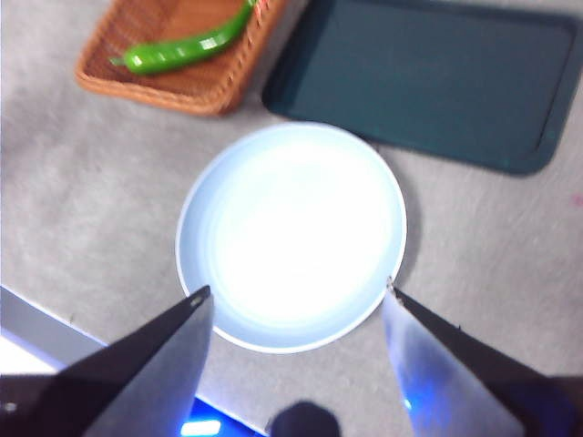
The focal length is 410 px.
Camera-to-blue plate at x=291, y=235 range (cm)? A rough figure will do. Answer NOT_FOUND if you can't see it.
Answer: Approx. 37 centimetres
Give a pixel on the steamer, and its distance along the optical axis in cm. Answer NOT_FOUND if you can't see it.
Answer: NOT_FOUND
